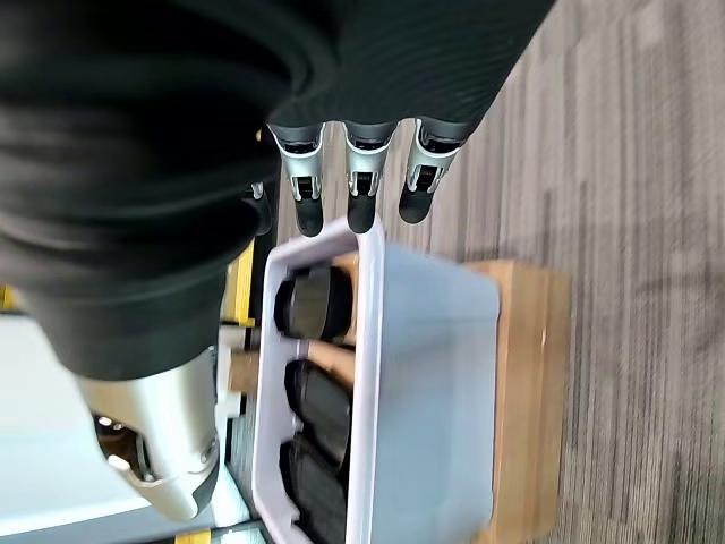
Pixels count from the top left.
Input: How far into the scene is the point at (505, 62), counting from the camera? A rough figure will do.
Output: Around 7 cm
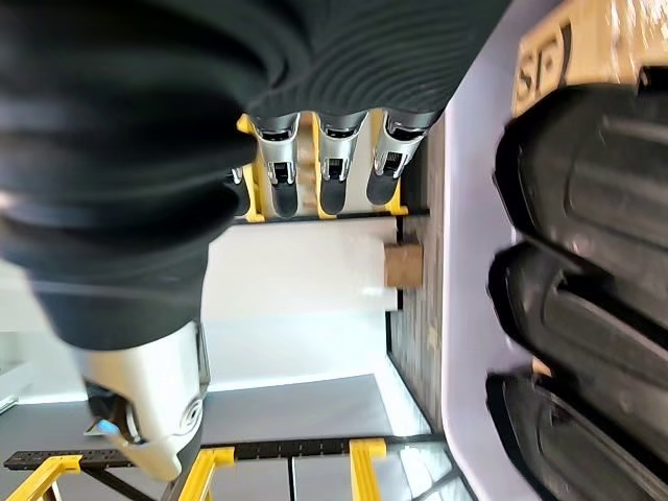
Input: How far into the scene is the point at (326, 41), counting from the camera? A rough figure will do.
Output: Around 6 cm
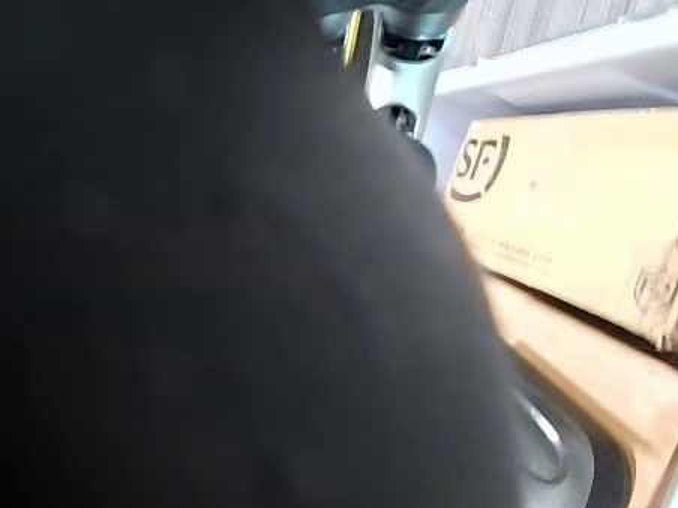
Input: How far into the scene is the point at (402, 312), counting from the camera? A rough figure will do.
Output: Around 6 cm
